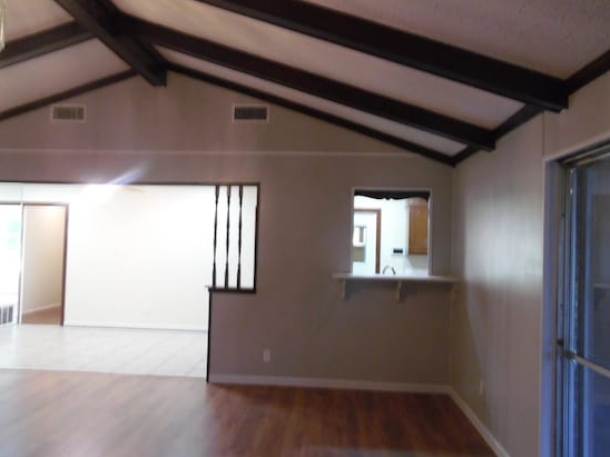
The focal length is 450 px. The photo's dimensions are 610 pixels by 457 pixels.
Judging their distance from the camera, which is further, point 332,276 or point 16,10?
point 332,276

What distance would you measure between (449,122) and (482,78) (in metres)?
1.08

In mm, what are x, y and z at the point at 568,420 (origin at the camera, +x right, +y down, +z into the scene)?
(1484, 1087, 2571)

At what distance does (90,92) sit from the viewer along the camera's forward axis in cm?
486

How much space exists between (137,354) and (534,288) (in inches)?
191

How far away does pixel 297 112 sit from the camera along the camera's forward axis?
4.73 meters

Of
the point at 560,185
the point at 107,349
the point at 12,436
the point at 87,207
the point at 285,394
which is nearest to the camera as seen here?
the point at 560,185

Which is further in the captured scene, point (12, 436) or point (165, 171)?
point (165, 171)

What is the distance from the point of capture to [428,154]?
458 centimetres

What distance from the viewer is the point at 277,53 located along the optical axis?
11.2 ft

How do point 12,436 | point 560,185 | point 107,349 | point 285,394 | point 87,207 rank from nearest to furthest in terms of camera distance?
point 560,185 < point 12,436 < point 285,394 < point 107,349 < point 87,207

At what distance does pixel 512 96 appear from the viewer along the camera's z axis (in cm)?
241

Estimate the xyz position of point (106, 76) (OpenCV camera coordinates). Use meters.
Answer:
(-2.12, -1.63, 4.75)

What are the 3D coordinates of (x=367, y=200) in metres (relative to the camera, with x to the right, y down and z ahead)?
(0.90, -0.40, 6.45)

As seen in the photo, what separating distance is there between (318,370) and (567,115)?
3272 millimetres

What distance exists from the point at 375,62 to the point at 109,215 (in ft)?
20.5

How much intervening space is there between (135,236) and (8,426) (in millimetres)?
4598

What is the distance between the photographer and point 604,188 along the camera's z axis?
2.34 m

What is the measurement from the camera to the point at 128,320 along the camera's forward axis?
7.62m

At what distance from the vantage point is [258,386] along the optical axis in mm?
4572

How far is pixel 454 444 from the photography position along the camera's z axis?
133 inches

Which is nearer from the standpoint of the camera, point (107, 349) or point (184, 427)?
point (184, 427)

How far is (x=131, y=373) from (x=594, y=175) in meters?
4.64
